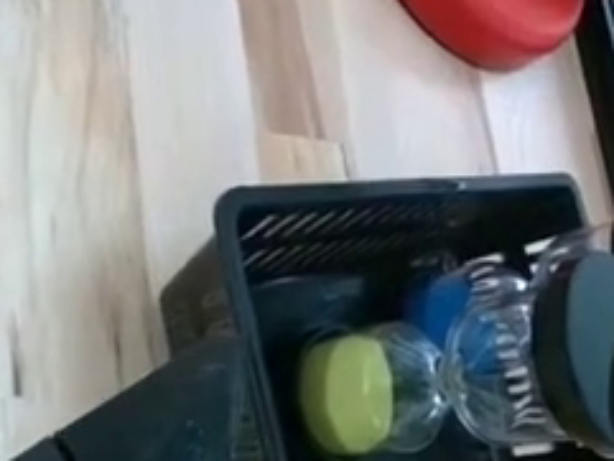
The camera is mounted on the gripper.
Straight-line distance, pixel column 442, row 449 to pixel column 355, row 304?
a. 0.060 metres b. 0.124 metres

a. 0.060 metres

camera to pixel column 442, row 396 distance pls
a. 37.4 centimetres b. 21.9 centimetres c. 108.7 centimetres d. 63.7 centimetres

b. 21.9 centimetres

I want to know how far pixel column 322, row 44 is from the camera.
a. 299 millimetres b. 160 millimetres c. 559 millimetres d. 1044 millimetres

a. 299 millimetres

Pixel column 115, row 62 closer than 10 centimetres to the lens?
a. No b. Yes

a. No

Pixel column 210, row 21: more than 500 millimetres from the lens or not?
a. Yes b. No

b. No

